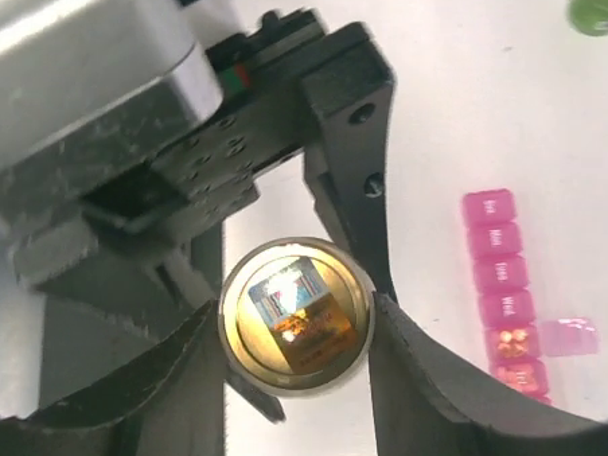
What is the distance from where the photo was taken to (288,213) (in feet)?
1.562

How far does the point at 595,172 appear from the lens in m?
0.464

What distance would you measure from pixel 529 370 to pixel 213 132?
37.2 cm

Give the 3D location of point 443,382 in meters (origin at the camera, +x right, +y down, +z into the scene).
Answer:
(0.023, 0.025, 0.084)

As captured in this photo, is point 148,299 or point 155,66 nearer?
point 155,66

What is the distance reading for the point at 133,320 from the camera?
0.470ft

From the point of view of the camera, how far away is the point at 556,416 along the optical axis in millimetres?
67

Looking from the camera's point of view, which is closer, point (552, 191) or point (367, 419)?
point (367, 419)

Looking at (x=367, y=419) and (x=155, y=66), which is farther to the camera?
(x=367, y=419)

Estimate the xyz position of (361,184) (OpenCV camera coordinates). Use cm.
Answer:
(1.7, -1.3, 16.0)

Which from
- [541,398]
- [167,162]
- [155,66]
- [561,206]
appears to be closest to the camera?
[155,66]

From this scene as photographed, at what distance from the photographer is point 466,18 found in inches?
19.91

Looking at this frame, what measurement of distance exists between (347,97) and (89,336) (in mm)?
406

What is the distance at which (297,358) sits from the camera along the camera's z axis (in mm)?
140

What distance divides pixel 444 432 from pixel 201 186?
0.358 feet

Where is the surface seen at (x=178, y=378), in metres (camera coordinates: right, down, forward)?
(-0.021, 0.025, 0.088)

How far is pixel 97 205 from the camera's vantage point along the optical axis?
0.126 meters

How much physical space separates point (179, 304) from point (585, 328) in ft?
1.293

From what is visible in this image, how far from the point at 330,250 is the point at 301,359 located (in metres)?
0.030

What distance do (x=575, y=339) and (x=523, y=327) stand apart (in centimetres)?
5.2

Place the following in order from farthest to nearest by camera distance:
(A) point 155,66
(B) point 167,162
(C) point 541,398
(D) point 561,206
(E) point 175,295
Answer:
(D) point 561,206, (C) point 541,398, (E) point 175,295, (B) point 167,162, (A) point 155,66

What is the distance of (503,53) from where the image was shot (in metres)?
0.495

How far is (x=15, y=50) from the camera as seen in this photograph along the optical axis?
0.202 ft
